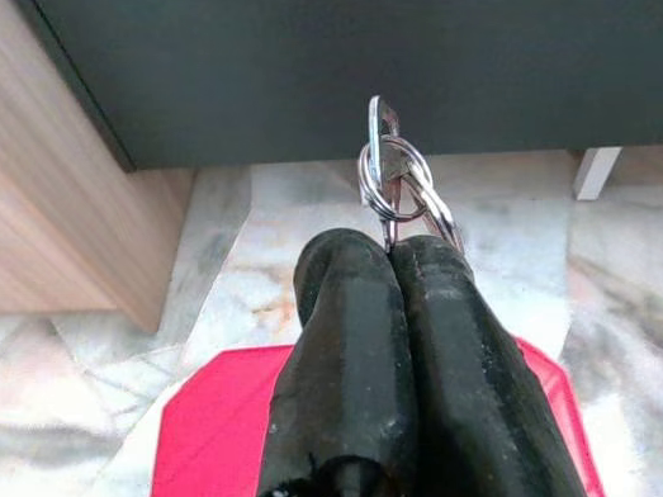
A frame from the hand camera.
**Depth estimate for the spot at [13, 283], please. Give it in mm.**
717 millimeters

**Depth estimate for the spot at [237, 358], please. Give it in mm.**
331 millimeters

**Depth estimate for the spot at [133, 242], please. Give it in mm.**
777 millimeters

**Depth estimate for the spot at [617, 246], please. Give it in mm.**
829 millimeters

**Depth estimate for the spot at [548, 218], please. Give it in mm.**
877 millimeters

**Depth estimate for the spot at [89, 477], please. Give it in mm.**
725 millimeters

